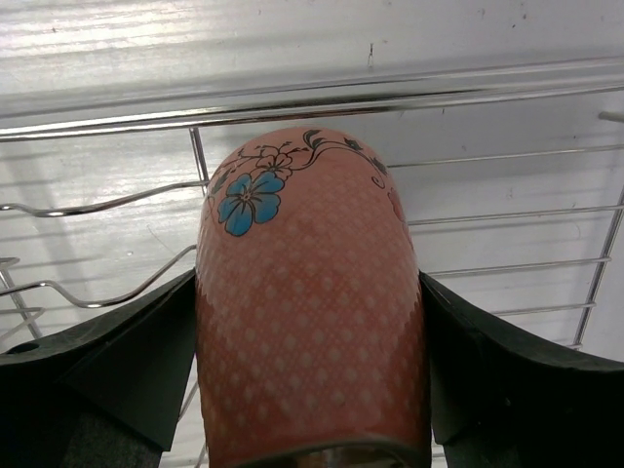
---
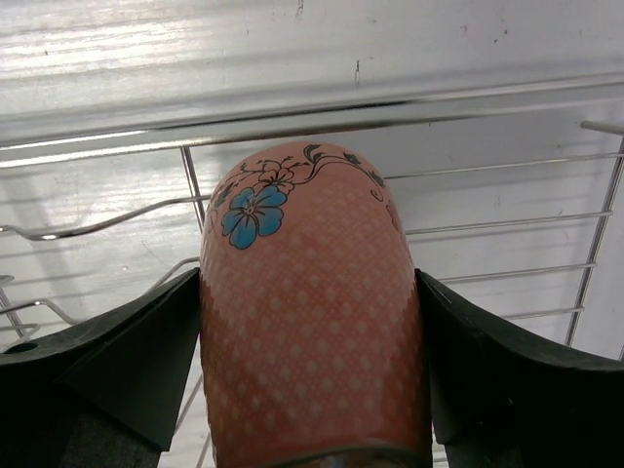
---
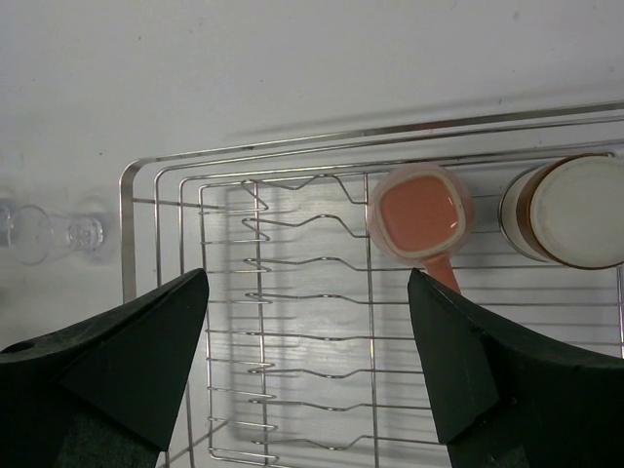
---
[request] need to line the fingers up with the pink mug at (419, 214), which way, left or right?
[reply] right
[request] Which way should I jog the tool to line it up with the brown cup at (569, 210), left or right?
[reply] right
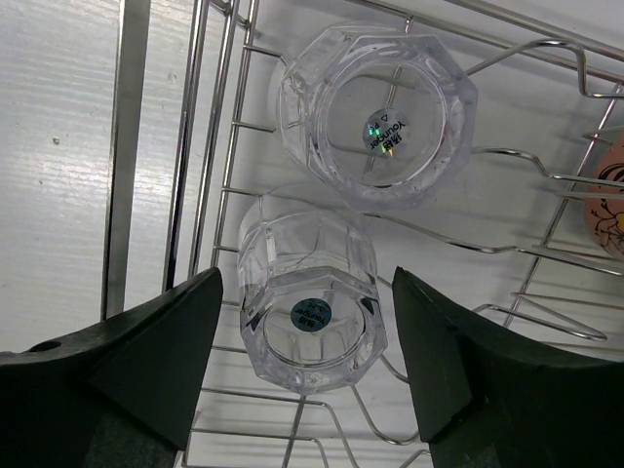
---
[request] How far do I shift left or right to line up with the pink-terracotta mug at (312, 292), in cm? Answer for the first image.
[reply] 0.4 to the right
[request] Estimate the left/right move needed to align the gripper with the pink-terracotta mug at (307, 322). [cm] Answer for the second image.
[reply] 0.3 to the right
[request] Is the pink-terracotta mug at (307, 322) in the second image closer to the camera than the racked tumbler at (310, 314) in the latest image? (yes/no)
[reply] yes
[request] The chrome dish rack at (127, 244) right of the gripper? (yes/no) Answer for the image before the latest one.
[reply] no
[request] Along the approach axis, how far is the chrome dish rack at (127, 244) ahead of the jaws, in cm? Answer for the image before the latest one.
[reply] 11.1
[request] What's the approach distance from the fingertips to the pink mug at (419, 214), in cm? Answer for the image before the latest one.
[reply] 7.3
